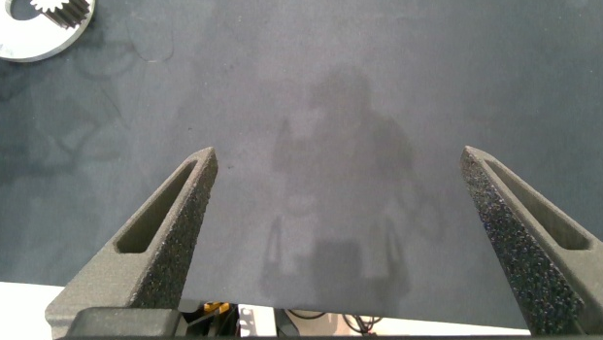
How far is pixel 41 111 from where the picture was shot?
0.339 metres

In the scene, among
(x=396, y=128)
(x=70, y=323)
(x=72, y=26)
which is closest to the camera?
(x=70, y=323)

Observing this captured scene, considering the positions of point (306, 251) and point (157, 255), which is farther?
point (306, 251)

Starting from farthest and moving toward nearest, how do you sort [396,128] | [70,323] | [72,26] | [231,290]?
[72,26] → [396,128] → [231,290] → [70,323]

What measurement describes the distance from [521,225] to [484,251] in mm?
234

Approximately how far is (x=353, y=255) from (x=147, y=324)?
24.7 cm

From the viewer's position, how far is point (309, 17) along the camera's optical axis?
0.342m

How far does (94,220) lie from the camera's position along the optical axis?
31.2 centimetres

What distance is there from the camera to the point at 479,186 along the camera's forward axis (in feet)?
0.360

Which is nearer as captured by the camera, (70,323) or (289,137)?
(70,323)

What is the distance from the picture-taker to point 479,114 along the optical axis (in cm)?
31.0

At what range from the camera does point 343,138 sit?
314 mm

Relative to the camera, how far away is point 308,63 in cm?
33.1

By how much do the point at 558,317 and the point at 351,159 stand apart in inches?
9.49

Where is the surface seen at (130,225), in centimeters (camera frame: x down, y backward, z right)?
(1.5, -8.6, -4.6)

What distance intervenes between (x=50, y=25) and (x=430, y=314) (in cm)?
48.1

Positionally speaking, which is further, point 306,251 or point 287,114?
point 287,114

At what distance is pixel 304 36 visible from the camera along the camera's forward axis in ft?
1.108

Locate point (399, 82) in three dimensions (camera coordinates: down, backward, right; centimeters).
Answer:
(-9.0, -32.1, 10.1)

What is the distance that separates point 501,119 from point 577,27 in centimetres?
13.4

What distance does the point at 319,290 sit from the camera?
28.7 cm

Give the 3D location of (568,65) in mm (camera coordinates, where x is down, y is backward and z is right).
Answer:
(-107, -315, 274)

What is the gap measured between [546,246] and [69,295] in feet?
0.367
